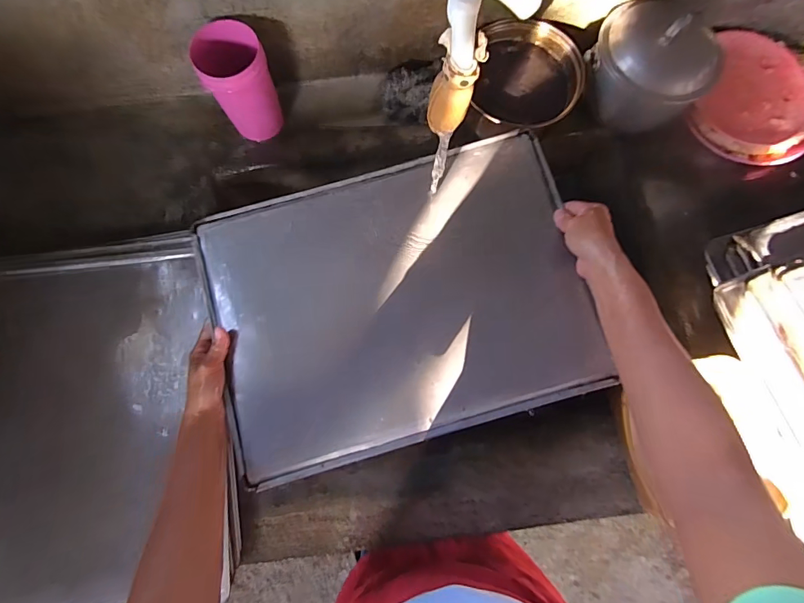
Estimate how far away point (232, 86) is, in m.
0.540
